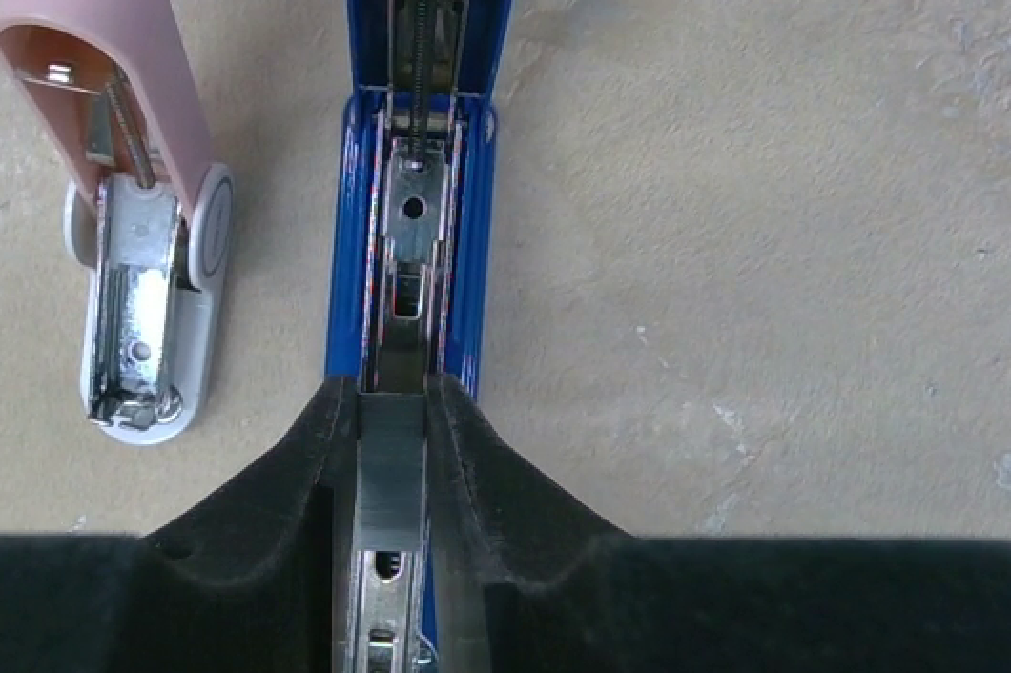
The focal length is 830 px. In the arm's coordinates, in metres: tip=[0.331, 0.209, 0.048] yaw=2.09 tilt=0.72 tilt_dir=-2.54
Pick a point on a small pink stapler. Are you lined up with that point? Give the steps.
Small pink stapler: at (84, 35)
Where the gripper would land if lowered straight down: (391, 391)
Offset right in the picture ~ -0.038 m
Offset up in the picture ~ 0.057 m
Picture right, in the arm's axes = (cos(yaw), sin(yaw)) = (cos(2.09), sin(2.09)) = (-0.496, 0.868)
Picture up, in the arm's axes = (-sin(yaw), cos(yaw)) = (-0.868, -0.496)
Move = offset right * picture right + offset up * picture up = -0.038 * (-0.496, 0.868) + 0.057 * (-0.868, -0.496) = (-0.031, -0.061) m
Target = tip + move = (0.331, 0.209) + (-0.031, -0.061) = (0.300, 0.148) m
Distance to move = sqrt((-0.031)**2 + (-0.061)**2) = 0.068 m
Lined up (within 0.02 m)? 0.068 >= 0.02, so no
